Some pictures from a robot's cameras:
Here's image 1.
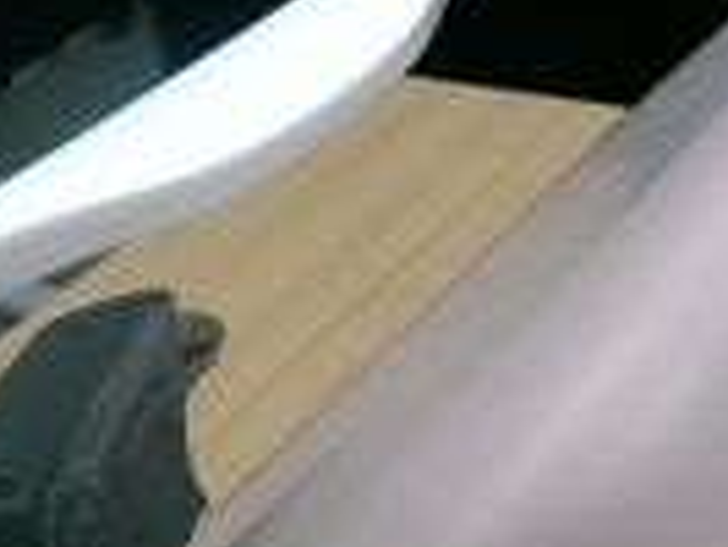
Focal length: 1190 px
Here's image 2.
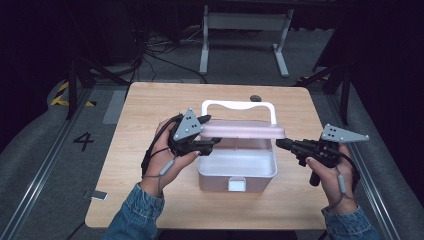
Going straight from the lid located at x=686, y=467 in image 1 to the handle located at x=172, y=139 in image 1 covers 10.7cm.
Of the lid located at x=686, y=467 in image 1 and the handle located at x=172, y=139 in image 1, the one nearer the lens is the lid.
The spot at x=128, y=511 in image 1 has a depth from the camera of 8.9cm.
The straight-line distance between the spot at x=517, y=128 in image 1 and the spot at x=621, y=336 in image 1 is 55.9cm.
